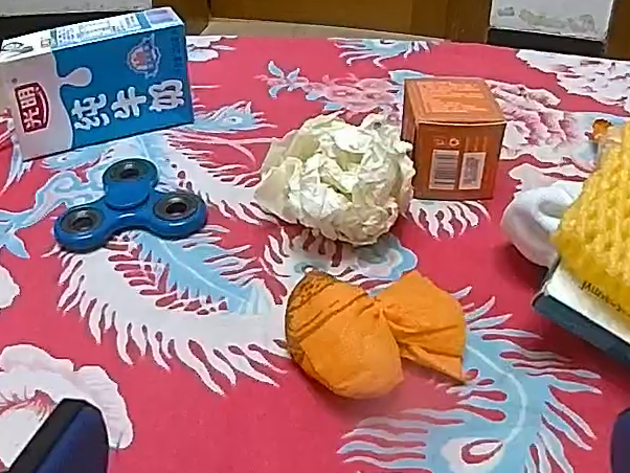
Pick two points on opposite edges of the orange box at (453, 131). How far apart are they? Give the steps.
Real span ≈ 6.2 cm
Edges: (452, 198), (454, 78)
Span in the image = √((454 − 452)² + (198 − 78)²) = 120 px
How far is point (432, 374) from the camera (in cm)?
23.0
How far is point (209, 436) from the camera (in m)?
0.205
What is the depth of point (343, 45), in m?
0.477
